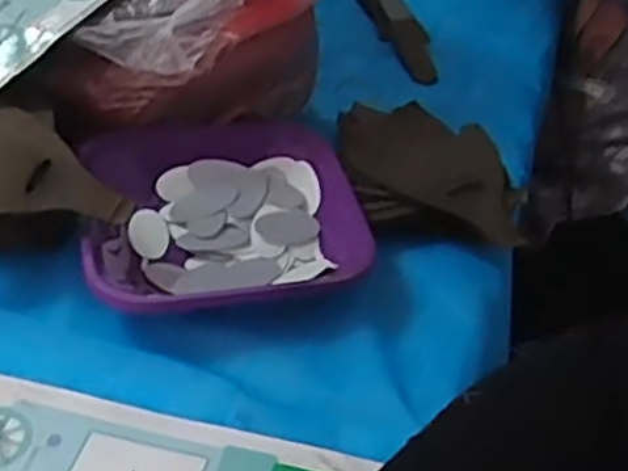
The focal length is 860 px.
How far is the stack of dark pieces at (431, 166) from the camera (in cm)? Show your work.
Endpoints: (340, 157), (514, 191)
Actual size ≈ 13.8 cm
Size in pixels = √((514 − 340)² + (191 − 157)²) = 177 px
Depth = focal length × actual size / size in pixels = 860 × 13.8 / 177 = 67.1 cm
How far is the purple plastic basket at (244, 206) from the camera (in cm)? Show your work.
Endpoints: (81, 247), (371, 232)
Actual size ≈ 20.2 cm
Size in pixels = √((371 − 81)² + (247 − 232)²) = 290 px
Depth = focal length × actual size / size in pixels = 860 × 20.2 / 290 = 59.9 cm
